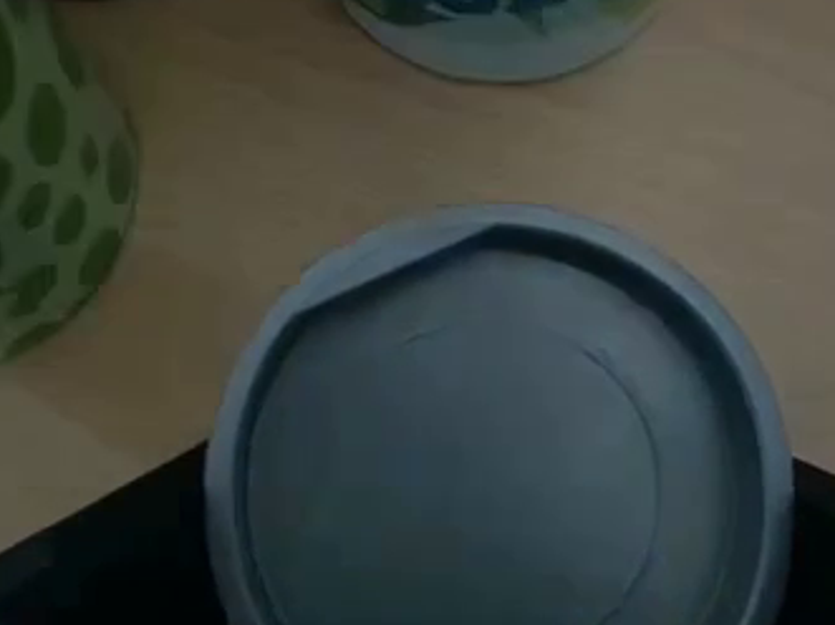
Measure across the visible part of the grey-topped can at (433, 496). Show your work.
Real size ≈ 6.5 cm
Opposite edges: (205, 496), (793, 496)
Size in pixels = 793 − 205 = 588 px
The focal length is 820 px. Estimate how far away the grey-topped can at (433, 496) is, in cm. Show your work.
Distance = focal length × real size ÷ size in pixels = 820 × 6.5 ÷ 588 = 9.1 cm
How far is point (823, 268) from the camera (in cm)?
12.7
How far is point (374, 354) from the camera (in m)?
0.097
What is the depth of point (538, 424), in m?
0.096
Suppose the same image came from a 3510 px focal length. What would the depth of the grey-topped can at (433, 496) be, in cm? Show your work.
Distance = focal length × real size ÷ size in pixels = 3510 × 6.5 ÷ 588 = 38.8 cm
